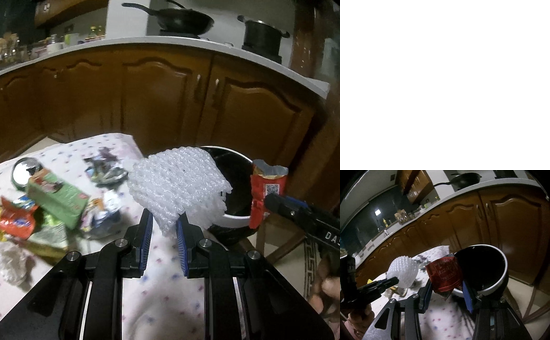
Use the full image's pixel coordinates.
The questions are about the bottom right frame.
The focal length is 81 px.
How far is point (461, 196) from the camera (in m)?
0.438
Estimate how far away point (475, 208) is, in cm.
44.0
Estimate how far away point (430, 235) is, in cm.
134.3
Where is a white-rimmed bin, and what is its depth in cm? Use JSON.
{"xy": [504, 261], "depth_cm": 18.2}
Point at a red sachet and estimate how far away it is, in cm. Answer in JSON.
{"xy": [445, 274], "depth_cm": 10.4}
